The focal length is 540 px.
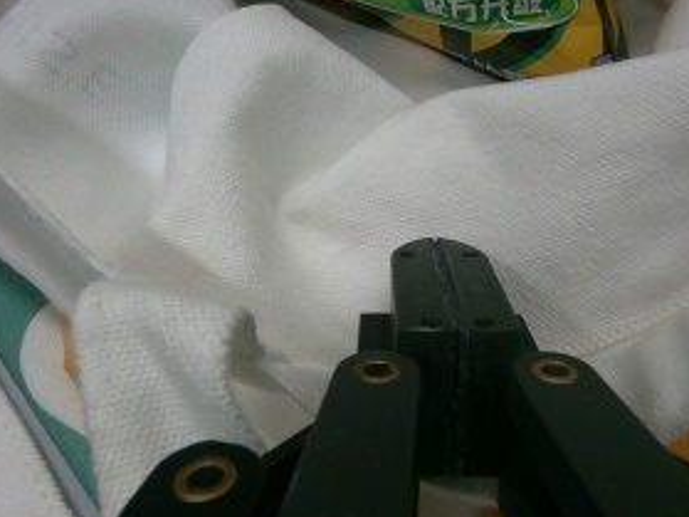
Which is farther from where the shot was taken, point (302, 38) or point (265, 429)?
point (302, 38)

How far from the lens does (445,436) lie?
0.256 ft

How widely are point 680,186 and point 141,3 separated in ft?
0.40

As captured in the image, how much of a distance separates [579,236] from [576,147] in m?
0.01

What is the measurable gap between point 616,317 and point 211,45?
9.2cm

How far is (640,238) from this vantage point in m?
0.09

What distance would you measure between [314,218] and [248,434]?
0.04 m

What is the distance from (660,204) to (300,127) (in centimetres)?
7.0

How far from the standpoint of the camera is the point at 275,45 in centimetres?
10.9

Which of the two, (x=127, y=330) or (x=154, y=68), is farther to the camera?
(x=154, y=68)

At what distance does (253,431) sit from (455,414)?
0.03m

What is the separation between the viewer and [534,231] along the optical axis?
90 millimetres

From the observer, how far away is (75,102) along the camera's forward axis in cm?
12.9

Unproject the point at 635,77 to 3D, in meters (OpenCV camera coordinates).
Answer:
(0.048, -0.030, 0.085)

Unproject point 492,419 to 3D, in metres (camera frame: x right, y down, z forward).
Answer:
(0.022, 0.023, 0.077)

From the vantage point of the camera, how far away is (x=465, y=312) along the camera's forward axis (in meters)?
0.08

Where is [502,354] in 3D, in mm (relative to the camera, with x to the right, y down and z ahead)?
(22, 14, 75)

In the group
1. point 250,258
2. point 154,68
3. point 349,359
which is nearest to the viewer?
point 349,359

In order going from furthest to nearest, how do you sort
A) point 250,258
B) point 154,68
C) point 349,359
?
point 154,68
point 250,258
point 349,359

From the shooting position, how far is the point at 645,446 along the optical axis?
54 millimetres

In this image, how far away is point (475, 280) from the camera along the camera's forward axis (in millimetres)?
86

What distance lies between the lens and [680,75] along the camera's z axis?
82 mm

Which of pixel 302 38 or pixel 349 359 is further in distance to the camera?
pixel 302 38
